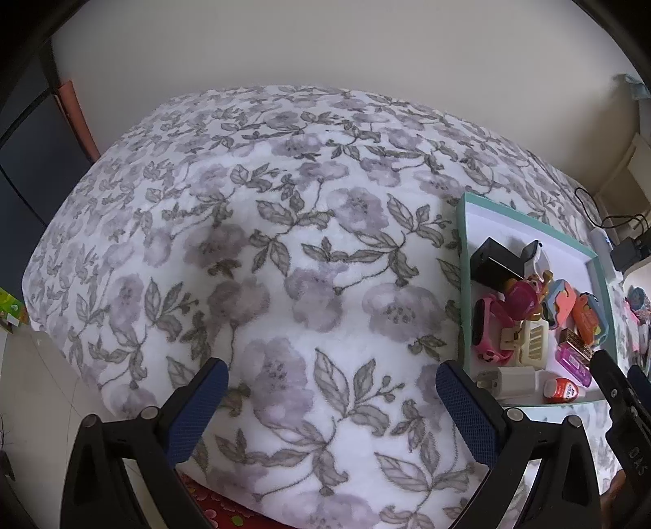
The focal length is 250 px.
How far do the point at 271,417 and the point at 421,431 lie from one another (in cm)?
12.0

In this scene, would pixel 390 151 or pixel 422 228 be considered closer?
pixel 422 228

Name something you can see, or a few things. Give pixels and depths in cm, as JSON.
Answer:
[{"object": "tray", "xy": [466, 285], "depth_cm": 20.7}, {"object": "floral blanket", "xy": [285, 252], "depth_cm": 23.9}]

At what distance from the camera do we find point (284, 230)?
251 mm

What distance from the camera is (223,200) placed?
272 millimetres

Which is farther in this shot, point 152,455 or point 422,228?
point 422,228

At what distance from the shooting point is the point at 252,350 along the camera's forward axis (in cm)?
19.8

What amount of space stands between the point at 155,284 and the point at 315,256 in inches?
6.99

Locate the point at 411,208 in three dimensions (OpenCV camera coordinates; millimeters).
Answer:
(95, -90, 269)

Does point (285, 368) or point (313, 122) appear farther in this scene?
point (313, 122)

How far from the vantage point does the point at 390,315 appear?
21.4cm

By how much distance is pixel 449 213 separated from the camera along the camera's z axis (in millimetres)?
268

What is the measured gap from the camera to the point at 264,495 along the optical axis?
0.14 m

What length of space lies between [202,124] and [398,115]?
38.4 centimetres

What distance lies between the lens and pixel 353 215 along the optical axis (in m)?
0.26

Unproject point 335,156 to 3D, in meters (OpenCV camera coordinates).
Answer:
(0.008, -0.177, 0.308)

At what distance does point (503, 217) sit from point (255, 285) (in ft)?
0.99

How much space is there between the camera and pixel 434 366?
0.19m
